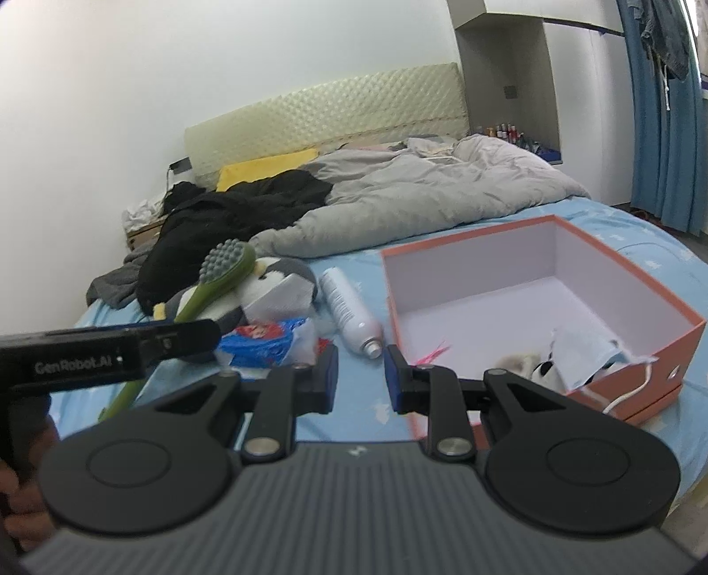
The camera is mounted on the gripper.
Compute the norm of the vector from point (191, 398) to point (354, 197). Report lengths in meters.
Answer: 0.85 m
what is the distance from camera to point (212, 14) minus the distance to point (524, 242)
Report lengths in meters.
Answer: 1.04 m
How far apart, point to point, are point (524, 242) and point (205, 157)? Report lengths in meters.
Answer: 2.07 m
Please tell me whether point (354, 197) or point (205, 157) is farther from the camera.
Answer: point (205, 157)
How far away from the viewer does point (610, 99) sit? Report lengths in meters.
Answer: 1.42 m
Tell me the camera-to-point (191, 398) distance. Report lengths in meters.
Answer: 0.07 m
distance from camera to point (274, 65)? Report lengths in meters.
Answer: 1.76 m
